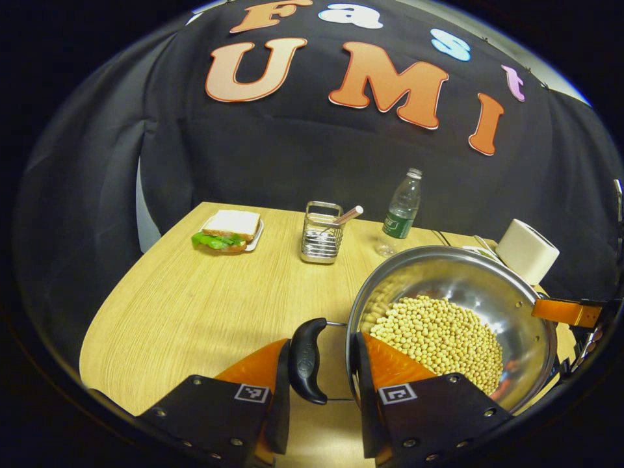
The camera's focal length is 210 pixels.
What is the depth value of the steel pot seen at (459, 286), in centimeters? ~22.4 cm.
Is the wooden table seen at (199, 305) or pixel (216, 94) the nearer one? The wooden table seen at (199, 305).
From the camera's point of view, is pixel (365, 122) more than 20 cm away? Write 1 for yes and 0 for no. 1
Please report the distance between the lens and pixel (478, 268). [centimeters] ~20.9 cm.
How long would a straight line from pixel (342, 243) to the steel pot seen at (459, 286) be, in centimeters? ~31.4 cm.
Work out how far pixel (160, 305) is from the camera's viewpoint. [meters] ~0.241 m.
